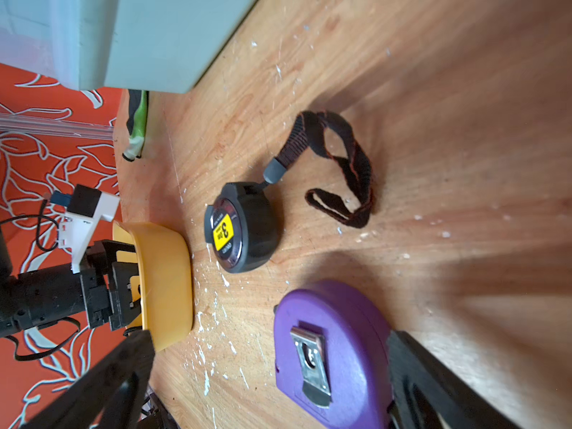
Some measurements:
I need the actual distance from point (207, 279) to point (40, 21), not the on-screen one. [centimeters] Leave out the unit. Answer: 25.8
Say the depth of point (40, 21). [centimeters] Leave out the unit. Answer: 17.0
does the camera sit more than 20 centimetres from point (375, 91) Answer: Nope
Point (122, 140) nearer to the lens than point (190, 261)? Answer: Nope
How far does point (157, 386) lie from the point of view of this shot? [centimeters] Leave out the unit. Answer: 54.7
How far away does point (207, 279) sit from the point where this was shot? [centimeters] Leave out the unit. Answer: 28.8
What's the depth to point (179, 387)? [centimeters] Leave out the unit. Answer: 41.0
what's the real distance point (190, 261) to point (122, 140)
[centimeters] Leave out the unit. Answer: 52.2
